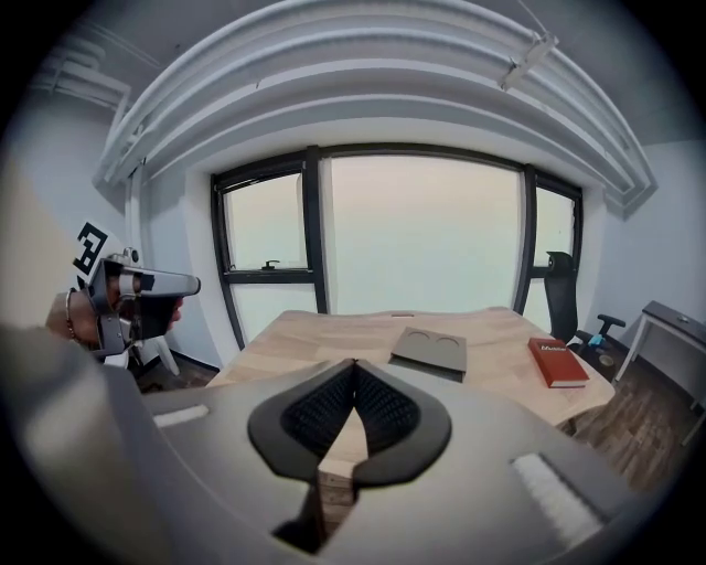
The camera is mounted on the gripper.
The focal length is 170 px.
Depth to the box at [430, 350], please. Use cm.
51 centimetres
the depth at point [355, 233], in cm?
115 centimetres
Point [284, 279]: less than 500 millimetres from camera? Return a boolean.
False
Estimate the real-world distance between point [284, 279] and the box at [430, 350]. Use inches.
43 inches
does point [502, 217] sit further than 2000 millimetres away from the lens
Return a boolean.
False
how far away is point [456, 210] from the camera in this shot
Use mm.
1040 millimetres
